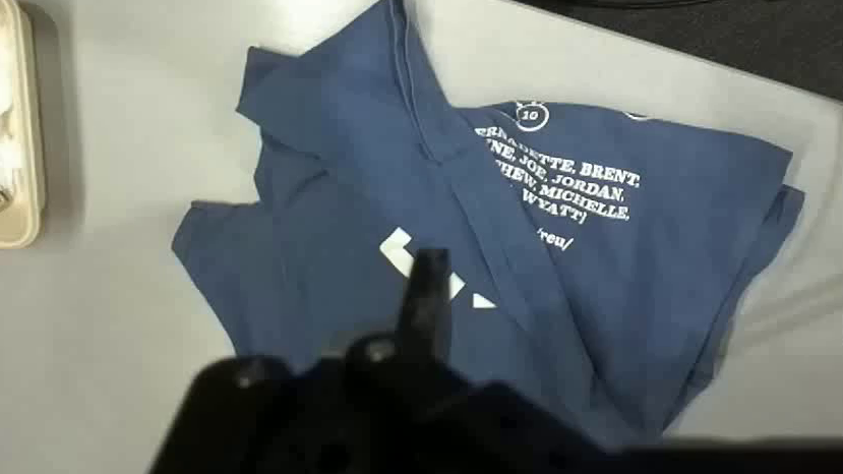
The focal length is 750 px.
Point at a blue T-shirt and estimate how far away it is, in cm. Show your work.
Pixel: (610, 215)
Edges: (262, 146), (719, 338)
Apparent size = √((719 − 262)² + (338 − 146)²) = 496 px
Actual size ≈ 41.5 cm
Distance from the camera = focal length × actual size / apparent size = 750 × 41.5 / 496 = 62.8 cm
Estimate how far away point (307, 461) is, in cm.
11.2
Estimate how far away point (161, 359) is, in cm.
70.4
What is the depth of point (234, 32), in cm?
61.8
